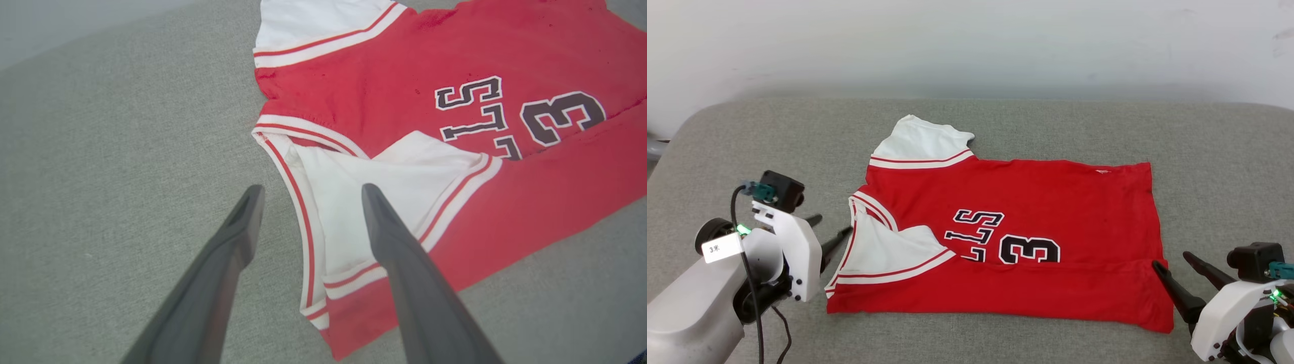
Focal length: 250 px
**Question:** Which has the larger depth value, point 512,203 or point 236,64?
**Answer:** Point 236,64

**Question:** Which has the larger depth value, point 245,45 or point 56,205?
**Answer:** Point 245,45

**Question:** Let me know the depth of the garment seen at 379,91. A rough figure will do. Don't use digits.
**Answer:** Two hundred thirty millimetres

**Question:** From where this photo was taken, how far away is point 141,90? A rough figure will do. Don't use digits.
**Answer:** Two hundred forty-two millimetres

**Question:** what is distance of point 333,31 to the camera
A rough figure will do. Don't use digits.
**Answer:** Two hundred forty-eight millimetres

